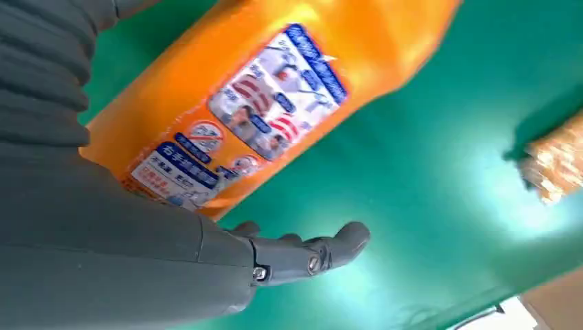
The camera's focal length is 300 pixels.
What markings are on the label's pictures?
Red and white stripes

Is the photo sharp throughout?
No, it is somewhat blurry, especially near the right edge.

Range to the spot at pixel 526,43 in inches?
8.2

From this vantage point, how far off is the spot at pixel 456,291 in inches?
19.8

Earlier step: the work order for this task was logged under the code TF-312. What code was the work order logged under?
The work order was logged under TF-312.

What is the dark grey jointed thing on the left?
A robotic hand

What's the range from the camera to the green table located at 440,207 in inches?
12.8

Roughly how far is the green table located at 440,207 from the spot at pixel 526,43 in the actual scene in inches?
6.9

